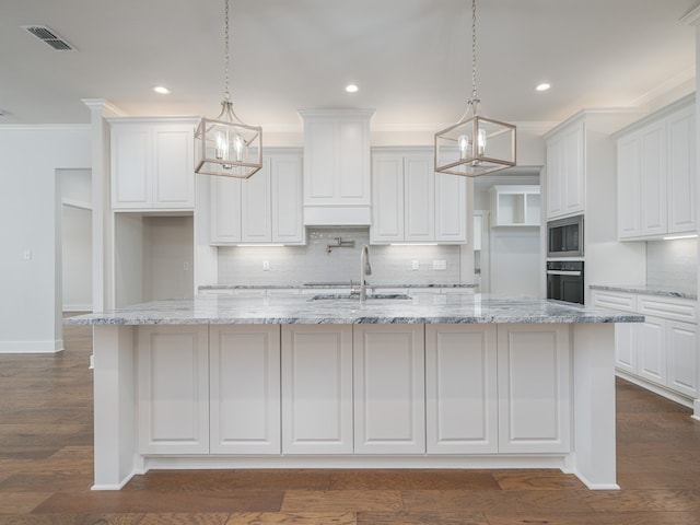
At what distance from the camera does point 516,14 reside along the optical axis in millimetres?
2932

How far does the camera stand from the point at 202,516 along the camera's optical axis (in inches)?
75.0

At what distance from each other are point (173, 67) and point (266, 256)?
93.8 inches

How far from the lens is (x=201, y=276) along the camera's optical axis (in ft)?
16.0

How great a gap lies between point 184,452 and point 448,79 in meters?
3.78

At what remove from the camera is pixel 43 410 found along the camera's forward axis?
10.8 feet

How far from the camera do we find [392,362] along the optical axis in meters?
2.26

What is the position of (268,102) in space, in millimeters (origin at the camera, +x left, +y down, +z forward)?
(893, -1756, 4484)

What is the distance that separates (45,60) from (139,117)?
3.30ft

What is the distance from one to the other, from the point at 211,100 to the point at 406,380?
3.73 m

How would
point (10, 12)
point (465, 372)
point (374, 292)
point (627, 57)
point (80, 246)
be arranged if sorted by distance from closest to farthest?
point (465, 372)
point (10, 12)
point (627, 57)
point (374, 292)
point (80, 246)

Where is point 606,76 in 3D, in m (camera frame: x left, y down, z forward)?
(-2.46, -1.79, 3.93)

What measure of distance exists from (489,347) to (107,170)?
177 inches

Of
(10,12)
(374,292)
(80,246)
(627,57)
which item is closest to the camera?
(10,12)

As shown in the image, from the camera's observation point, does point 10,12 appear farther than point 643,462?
Yes

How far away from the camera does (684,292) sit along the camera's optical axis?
3.56m

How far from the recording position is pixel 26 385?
3.95m

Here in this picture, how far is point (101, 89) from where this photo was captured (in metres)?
4.18

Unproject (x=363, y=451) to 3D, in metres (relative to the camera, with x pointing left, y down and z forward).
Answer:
(-0.08, 1.05, 2.27)

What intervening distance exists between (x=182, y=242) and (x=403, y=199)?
3.14m

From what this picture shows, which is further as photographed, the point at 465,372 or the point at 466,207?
the point at 466,207

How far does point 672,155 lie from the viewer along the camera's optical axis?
140 inches

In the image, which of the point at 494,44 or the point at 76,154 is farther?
the point at 76,154
